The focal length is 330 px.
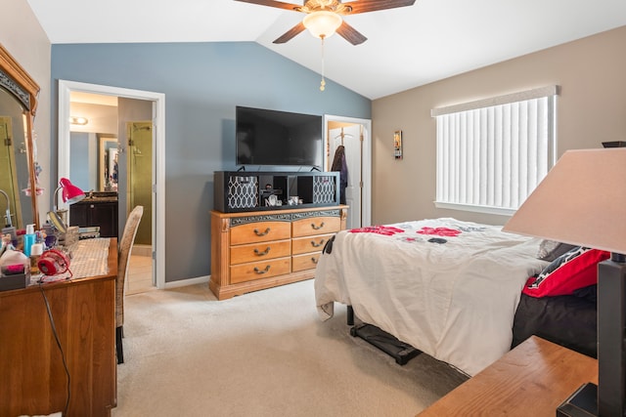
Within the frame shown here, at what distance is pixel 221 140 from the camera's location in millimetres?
3941

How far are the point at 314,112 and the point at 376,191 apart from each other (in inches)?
60.3

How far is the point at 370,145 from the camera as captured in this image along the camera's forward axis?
17.0ft

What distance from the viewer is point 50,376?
1.51m

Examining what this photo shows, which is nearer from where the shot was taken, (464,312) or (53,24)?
(464,312)

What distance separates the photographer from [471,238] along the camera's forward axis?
95.8 inches

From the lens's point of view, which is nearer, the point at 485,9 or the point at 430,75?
the point at 485,9

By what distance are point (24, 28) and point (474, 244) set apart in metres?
3.33

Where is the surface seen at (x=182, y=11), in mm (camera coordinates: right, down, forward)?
(-1175, -1779, 2984)

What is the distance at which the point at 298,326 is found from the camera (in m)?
2.74

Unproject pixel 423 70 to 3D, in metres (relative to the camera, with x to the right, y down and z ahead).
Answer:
(1.32, -1.65, 3.97)

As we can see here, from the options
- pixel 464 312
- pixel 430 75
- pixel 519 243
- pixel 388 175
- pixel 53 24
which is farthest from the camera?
pixel 388 175

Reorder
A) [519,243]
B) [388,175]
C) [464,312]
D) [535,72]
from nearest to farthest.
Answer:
[464,312] → [519,243] → [535,72] → [388,175]

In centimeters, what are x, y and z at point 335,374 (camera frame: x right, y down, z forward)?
(14, 104, 206)

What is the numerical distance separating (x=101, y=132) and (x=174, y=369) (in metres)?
5.10

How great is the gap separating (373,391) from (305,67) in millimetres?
3988

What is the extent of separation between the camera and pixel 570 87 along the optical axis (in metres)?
3.01

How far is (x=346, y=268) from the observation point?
2.50 metres

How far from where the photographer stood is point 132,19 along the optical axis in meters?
2.92

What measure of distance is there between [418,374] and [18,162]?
2.73 metres

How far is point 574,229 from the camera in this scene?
696mm

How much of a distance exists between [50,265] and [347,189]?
14.5 ft

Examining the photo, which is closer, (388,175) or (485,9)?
(485,9)
